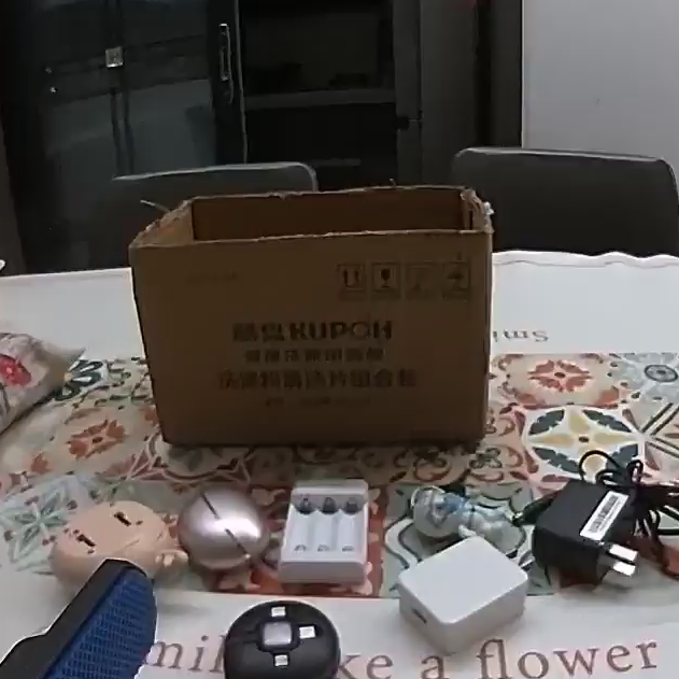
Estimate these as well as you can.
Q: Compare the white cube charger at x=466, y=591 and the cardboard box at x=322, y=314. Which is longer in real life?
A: cardboard box
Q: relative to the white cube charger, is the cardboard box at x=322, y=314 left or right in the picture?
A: left
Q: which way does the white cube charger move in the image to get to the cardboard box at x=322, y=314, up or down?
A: up
